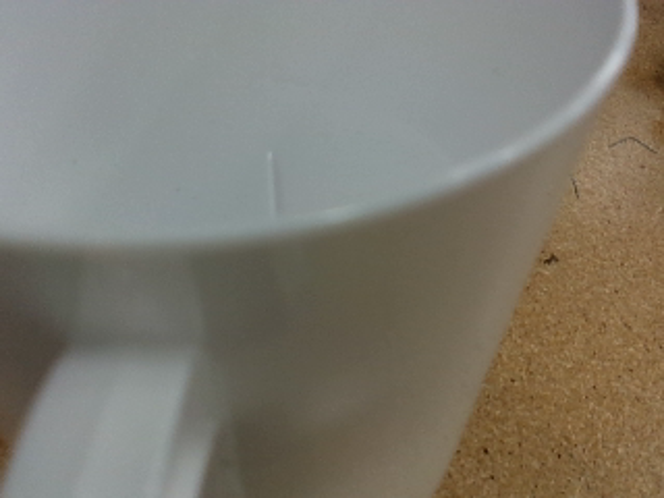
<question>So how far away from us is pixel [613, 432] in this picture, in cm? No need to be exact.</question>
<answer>24 cm</answer>
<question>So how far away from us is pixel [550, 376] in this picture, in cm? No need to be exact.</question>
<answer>26 cm</answer>
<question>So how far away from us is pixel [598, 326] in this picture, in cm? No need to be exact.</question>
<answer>28 cm</answer>
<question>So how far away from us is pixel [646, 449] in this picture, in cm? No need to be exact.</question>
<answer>24 cm</answer>
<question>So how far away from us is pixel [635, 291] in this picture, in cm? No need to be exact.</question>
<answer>29 cm</answer>
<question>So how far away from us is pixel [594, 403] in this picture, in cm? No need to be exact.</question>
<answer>25 cm</answer>
